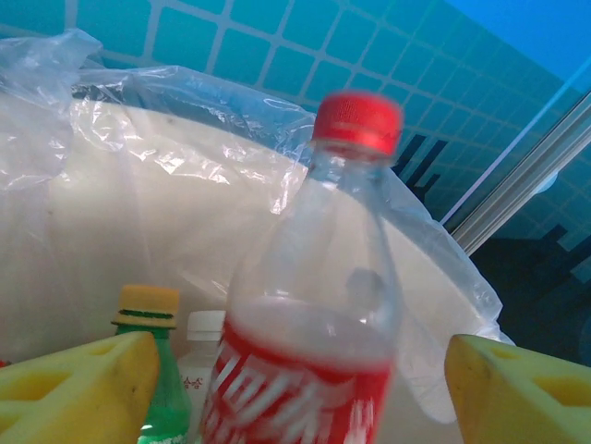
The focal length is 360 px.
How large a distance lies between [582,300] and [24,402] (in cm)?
63.8

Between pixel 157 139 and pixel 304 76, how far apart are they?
0.132 m

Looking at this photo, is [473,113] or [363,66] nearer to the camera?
[363,66]

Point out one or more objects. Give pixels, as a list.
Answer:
- green bottle (162, 407)

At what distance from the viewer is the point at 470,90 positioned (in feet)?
1.181

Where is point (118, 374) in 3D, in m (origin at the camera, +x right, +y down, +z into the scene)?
(-0.037, 0.032, 0.075)

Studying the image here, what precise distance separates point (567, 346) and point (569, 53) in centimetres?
39.9

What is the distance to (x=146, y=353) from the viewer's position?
8.8 cm

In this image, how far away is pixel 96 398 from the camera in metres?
0.067

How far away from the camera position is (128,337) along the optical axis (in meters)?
0.084

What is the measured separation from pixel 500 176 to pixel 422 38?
338 millimetres

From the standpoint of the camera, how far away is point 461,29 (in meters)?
0.296

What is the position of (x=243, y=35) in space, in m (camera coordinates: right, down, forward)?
(-0.032, -0.114, 0.219)

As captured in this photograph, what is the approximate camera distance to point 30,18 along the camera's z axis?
16.7 centimetres

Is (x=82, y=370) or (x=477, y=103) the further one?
(x=477, y=103)

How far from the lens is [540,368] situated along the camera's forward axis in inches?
2.79

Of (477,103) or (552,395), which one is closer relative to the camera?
(552,395)

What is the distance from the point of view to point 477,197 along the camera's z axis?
1.829 feet
